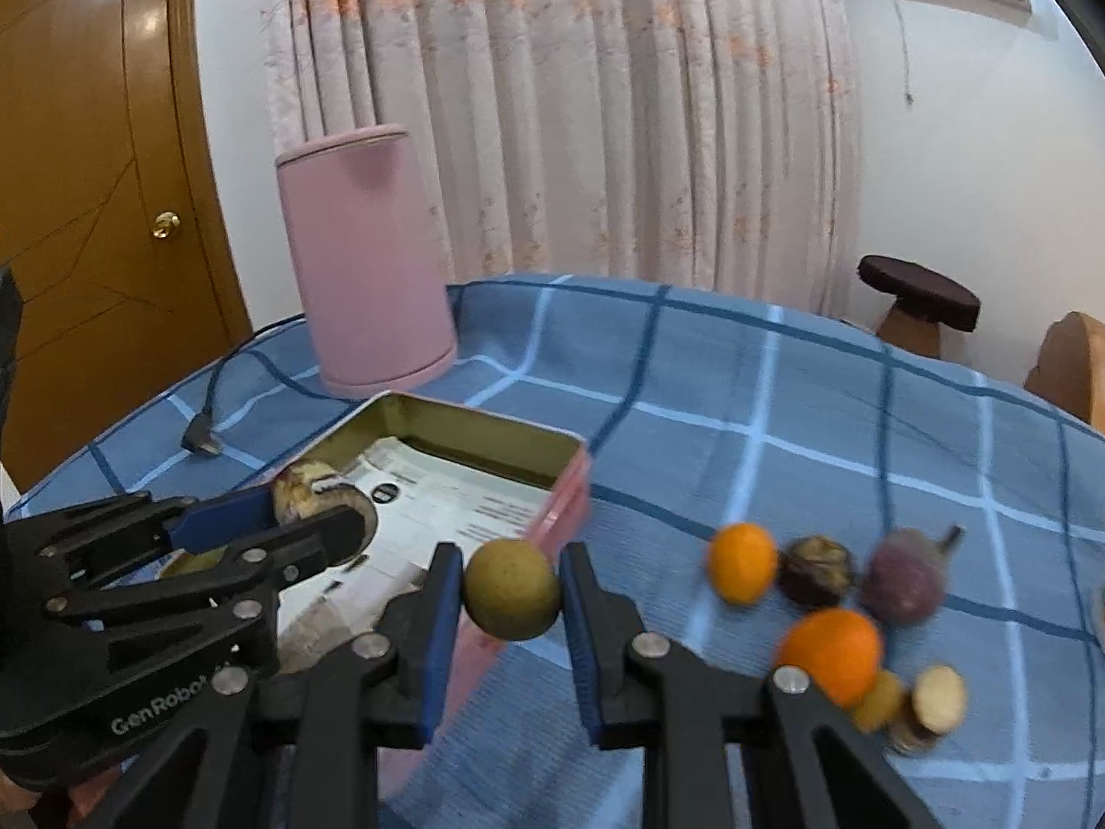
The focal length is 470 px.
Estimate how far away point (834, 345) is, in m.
0.301
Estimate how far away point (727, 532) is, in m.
0.205
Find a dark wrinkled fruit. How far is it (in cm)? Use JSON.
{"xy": [815, 571], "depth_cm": 18.1}
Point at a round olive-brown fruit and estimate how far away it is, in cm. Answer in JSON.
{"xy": [513, 588], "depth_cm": 10.5}
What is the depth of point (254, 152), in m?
0.769
